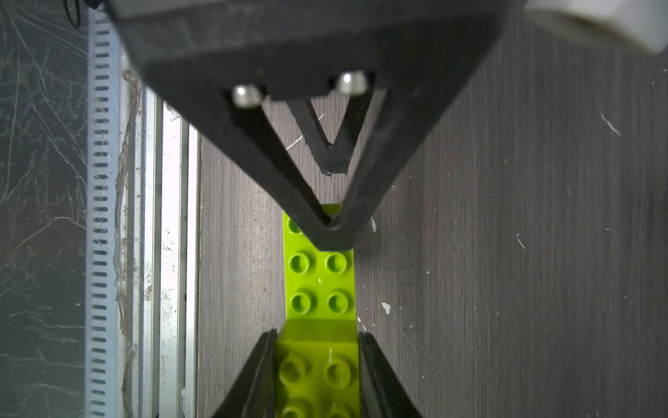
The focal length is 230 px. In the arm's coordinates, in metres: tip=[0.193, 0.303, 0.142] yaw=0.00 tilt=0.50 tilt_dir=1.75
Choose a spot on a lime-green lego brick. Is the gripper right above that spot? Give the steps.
Lime-green lego brick: at (316, 351)
Spot straight below the gripper: (324, 344)
Gap right in the image ≈ -0.001 m
Gap up in the image ≈ 0.004 m
Image right, in the arm's axes = (cos(yaw), sin(yaw)) = (cos(0.00), sin(0.00)) = (1.000, 0.000)
Image up, in the arm's axes = (-sin(yaw), cos(yaw)) = (0.000, 1.000)
Move = gap right * image right + gap up * image up = -0.001 * (1.000, 0.000) + 0.004 * (0.000, 1.000) = (-0.001, 0.004) m
Target = tip + move = (0.193, 0.303) + (-0.001, 0.004) = (0.192, 0.307) m
Length of the move = sqrt((-0.001)^2 + 0.004^2) = 0.004 m
Lined up (within 0.02 m)? 0.004 < 0.02, so yes
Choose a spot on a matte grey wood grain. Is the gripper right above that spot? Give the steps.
Matte grey wood grain: at (513, 254)
Spot straight below the gripper: (324, 344)
Gap right in the image ≈ 0.157 m
Gap up in the image ≈ 0.019 m
Image right, in the arm's axes = (cos(yaw), sin(yaw)) = (cos(0.00), sin(0.00)) = (1.000, 0.000)
Image up, in the arm's axes = (-sin(yaw), cos(yaw)) = (0.000, 1.000)
Move = gap right * image right + gap up * image up = 0.157 * (1.000, 0.000) + 0.019 * (0.000, 1.000) = (0.157, 0.019) m
Target = tip + move = (0.193, 0.303) + (0.157, 0.019) = (0.350, 0.322) m
Length of the move = sqrt(0.157^2 + 0.019^2) = 0.158 m
Lined up (within 0.02 m)? 0.158 >= 0.02, so no
